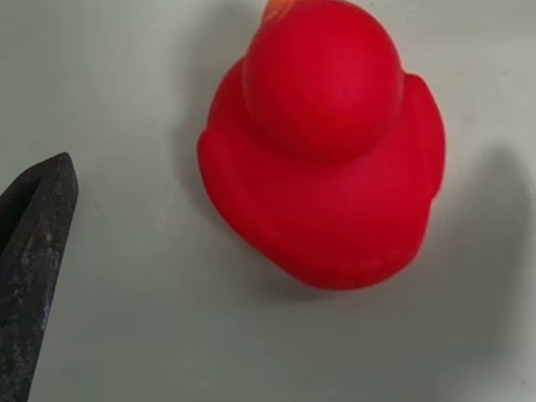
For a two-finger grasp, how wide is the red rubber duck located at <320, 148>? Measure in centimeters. About 4.5 cm, judging by the image.
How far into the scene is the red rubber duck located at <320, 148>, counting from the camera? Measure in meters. Roughly 0.111 m from the viewpoint.
